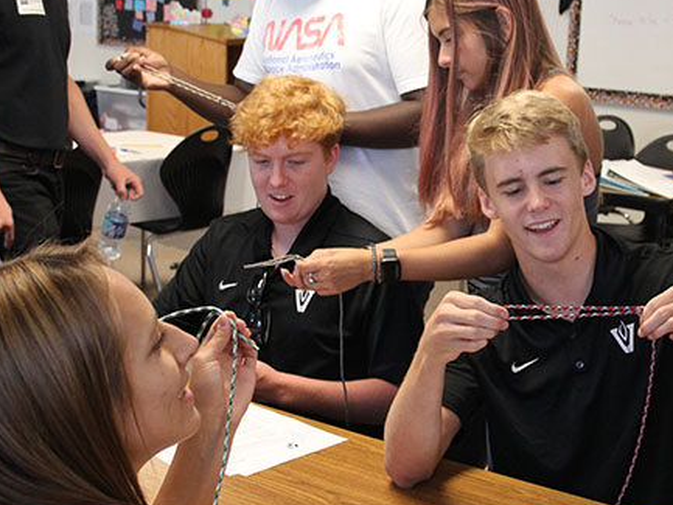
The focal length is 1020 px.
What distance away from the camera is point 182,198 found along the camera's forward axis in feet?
16.7

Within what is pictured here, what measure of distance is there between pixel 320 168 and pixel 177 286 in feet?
1.53

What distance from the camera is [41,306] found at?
3.58 feet

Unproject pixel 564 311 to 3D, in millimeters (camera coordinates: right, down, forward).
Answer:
(432, 112, 1899)

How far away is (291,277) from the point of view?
214cm

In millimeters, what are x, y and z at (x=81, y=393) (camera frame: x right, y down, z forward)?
(-256, 144, 1076)

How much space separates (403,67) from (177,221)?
271cm

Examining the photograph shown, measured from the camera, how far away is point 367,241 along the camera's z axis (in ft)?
8.23

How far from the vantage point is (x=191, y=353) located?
1351 millimetres

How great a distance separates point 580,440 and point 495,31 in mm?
1009

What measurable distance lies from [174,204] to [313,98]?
2843 millimetres

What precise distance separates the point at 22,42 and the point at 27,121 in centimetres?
24

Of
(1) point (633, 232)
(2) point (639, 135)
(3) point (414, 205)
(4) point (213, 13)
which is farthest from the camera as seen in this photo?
(4) point (213, 13)

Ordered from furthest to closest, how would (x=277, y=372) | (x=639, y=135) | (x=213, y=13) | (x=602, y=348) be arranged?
(x=213, y=13)
(x=639, y=135)
(x=277, y=372)
(x=602, y=348)

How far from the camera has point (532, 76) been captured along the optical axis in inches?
94.2

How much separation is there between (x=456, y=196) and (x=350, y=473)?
33.1 inches

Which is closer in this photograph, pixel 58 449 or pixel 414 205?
pixel 58 449

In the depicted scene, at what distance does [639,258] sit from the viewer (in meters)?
2.00

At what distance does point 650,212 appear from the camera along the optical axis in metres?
4.81

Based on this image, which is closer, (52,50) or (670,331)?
(670,331)

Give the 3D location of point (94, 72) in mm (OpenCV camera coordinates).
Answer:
(-2257, -1697, 9941)

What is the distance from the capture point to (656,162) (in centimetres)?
601

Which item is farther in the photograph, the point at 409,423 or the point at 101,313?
the point at 409,423
